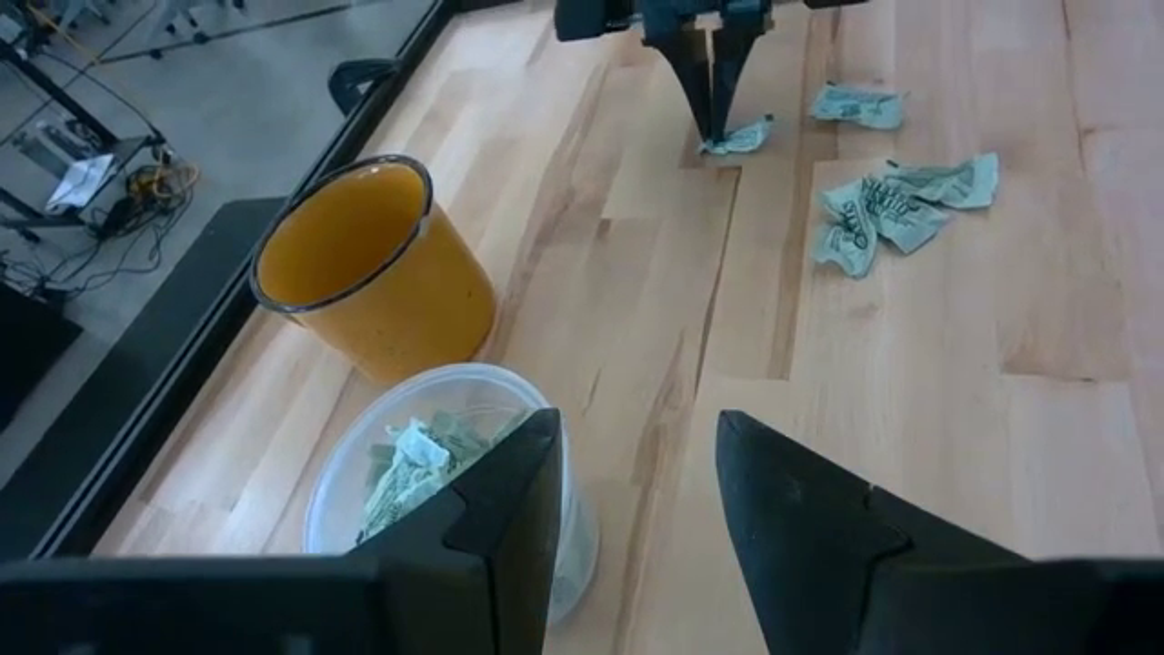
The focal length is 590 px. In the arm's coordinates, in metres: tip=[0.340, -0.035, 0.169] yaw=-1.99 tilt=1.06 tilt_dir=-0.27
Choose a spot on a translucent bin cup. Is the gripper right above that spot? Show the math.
Translucent bin cup: at (479, 392)
Going straight down, the gripper lands at: (717, 640)
Gap right in the image ≈ -0.077 m
Gap up in the image ≈ 0.077 m
Image right, in the arm's axes = (cos(yaw), sin(yaw)) = (cos(-1.99), sin(-1.99)) = (-0.407, -0.913)
Image up, in the arm's axes = (-sin(yaw), cos(yaw)) = (0.913, -0.407)
Move = gap right · image right + gap up · image up = -0.077 · (-0.407, -0.913) + 0.077 · (0.913, -0.407) = (0.102, 0.039) m
Target = tip + move = (0.340, -0.035) + (0.102, 0.039) = (0.442, 0.004) m
Length of the move = √(0.102² + 0.039²) = 0.109 m
Lined up (within 0.02 m)? 0.109 ≥ 0.02, so no
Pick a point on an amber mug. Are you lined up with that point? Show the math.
Amber mug: at (397, 306)
Going straight down, the gripper lands at: (717, 640)
Gap right in the image ≈ -0.136 m
Gap up in the image ≈ 0.147 m
Image right, in the arm's axes = (cos(yaw), sin(yaw)) = (cos(-1.99), sin(-1.99)) = (-0.407, -0.913)
Image up, in the arm's axes = (-sin(yaw), cos(yaw)) = (0.913, -0.407)
Move = gap right · image right + gap up · image up = -0.136 · (-0.407, -0.913) + 0.147 · (0.913, -0.407) = (0.190, 0.064) m
Target = tip + move = (0.340, -0.035) + (0.190, 0.064) = (0.530, 0.029) m
Length of the move = √(0.190² + 0.064²) = 0.200 m
Lined up (within 0.02 m)? 0.200 ≥ 0.02, so no
